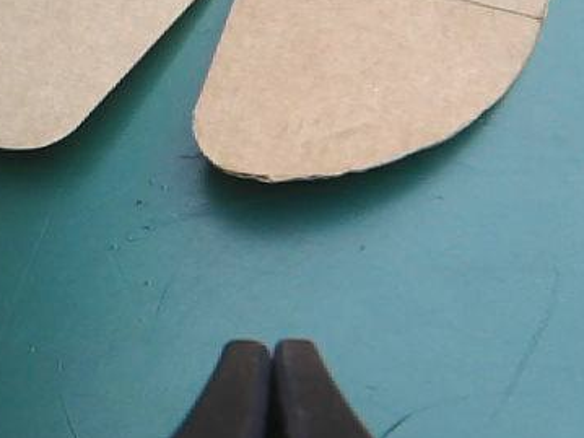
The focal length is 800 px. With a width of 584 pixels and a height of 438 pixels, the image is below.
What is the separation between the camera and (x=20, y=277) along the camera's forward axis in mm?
237

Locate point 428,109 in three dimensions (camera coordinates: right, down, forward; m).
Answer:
(0.042, -0.034, 0.248)

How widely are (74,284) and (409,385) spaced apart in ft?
0.333

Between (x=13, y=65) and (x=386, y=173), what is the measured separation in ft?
0.396

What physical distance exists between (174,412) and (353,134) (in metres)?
0.096

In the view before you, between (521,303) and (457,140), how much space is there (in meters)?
0.054

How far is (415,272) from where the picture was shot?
0.794ft

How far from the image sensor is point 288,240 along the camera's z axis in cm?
24.4

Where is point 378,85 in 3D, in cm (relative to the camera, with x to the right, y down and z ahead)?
(2.7, -4.2, 25.2)

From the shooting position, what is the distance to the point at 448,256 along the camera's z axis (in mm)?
244

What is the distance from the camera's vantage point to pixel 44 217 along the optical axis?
244mm

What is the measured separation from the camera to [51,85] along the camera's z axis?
0.243m

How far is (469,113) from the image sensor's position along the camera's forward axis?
24.8 cm

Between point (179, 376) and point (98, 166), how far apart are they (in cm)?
7.0

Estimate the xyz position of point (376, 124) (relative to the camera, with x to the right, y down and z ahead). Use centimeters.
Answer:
(2.6, -2.9, 24.3)

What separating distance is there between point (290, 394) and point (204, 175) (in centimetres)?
15.7

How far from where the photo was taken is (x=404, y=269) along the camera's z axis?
0.794ft

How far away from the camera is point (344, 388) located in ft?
0.756
